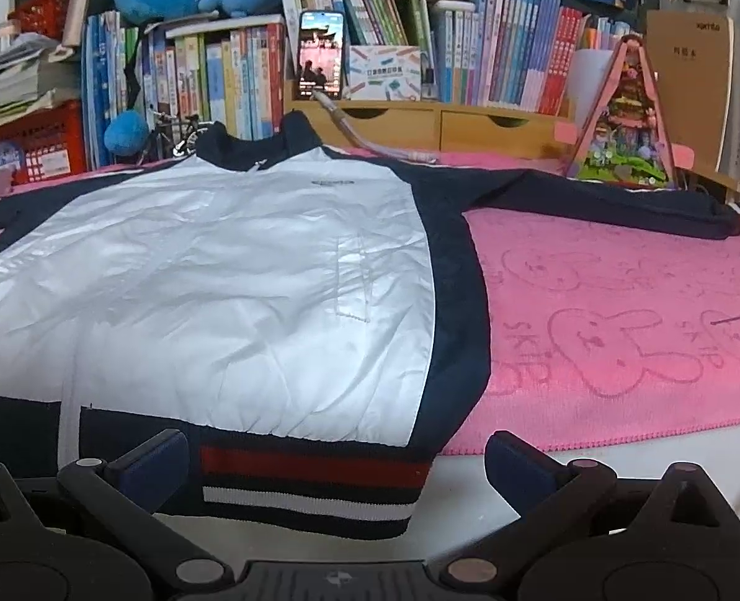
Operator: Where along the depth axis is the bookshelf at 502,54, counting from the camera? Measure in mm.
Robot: about 696 millimetres
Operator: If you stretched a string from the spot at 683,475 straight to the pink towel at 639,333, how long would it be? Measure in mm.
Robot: about 214 millimetres
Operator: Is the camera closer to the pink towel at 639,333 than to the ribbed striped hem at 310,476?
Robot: no
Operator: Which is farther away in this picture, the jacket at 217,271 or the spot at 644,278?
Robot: the spot at 644,278
